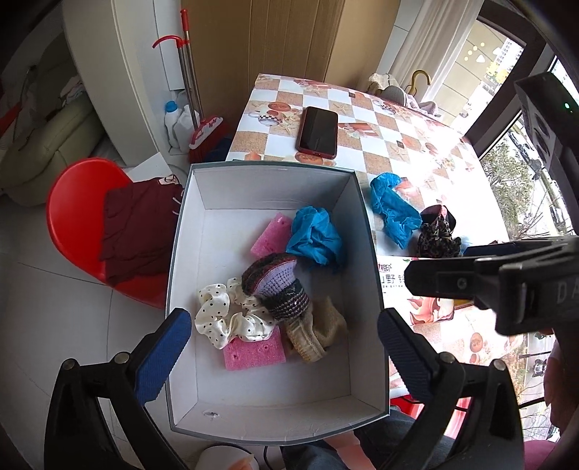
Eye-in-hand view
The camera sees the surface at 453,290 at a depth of 7.7 cm.
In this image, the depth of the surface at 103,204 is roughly 49.1 cm.
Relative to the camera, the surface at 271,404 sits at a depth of 22.8 cm.
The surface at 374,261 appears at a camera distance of 21.7 cm.
